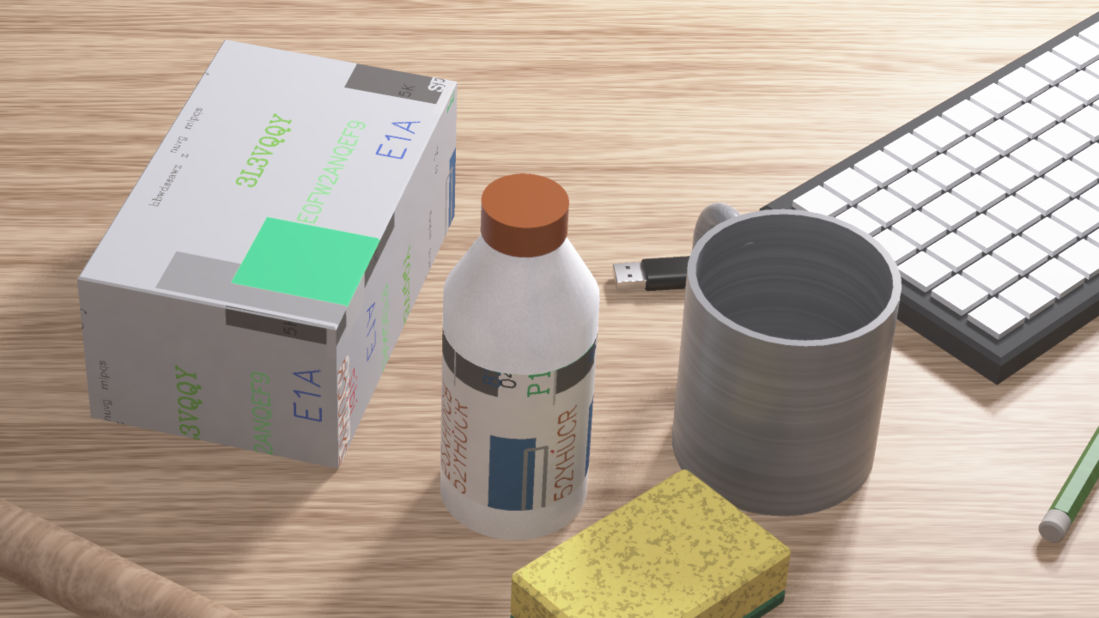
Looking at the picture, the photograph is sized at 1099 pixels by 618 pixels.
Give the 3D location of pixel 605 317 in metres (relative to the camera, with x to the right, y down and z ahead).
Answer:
(0.023, 0.003, 1.079)

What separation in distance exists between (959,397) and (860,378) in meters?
0.10

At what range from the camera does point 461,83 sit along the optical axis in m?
1.20

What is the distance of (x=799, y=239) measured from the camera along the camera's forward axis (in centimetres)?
100.5

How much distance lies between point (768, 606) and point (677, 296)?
0.18 metres

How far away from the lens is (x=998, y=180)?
44.47 inches

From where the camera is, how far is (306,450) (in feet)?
3.29

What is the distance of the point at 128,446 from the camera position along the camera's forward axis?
1.01 m

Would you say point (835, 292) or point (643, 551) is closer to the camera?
point (643, 551)

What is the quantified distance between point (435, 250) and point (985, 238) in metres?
0.23

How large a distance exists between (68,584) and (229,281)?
0.13 meters

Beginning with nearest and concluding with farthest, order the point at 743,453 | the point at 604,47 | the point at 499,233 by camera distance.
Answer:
1. the point at 499,233
2. the point at 743,453
3. the point at 604,47

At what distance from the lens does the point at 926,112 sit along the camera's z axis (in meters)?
1.17

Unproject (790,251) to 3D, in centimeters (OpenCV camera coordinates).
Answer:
(9.1, -2.1, 100.9)

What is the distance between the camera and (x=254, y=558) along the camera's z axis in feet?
3.18

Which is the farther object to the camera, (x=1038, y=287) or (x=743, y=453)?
(x=1038, y=287)

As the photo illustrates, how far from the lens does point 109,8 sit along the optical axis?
4.041 feet
